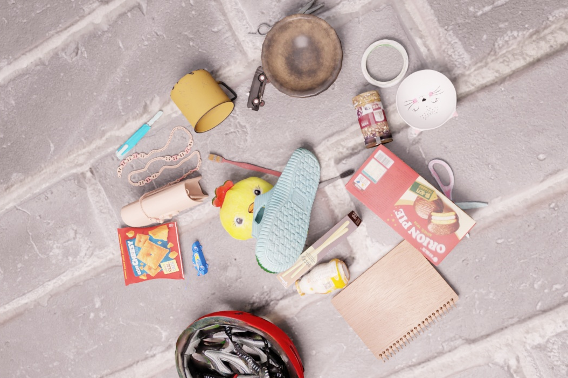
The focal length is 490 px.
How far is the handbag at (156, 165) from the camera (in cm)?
104.5
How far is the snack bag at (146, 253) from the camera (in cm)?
109.5
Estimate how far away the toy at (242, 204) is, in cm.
102.3
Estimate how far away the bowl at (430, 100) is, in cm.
97.0
